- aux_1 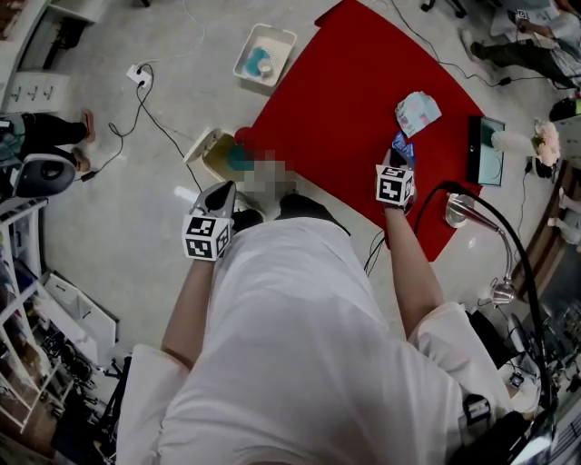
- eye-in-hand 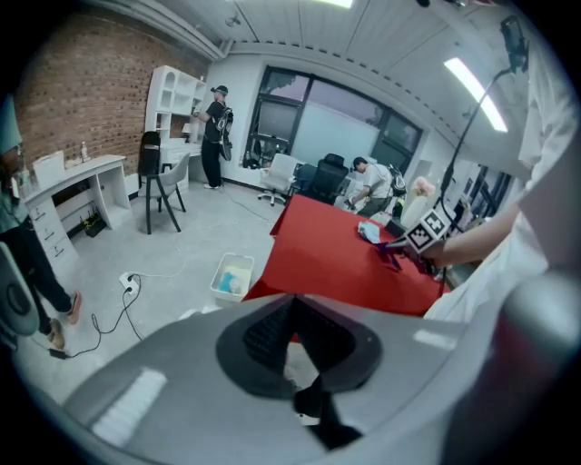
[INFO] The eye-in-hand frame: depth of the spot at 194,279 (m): 0.91
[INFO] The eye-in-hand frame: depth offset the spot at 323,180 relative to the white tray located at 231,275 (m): 1.12
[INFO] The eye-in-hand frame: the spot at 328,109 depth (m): 2.22
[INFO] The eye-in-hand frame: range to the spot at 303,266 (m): 0.32
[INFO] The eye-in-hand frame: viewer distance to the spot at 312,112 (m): 2.28
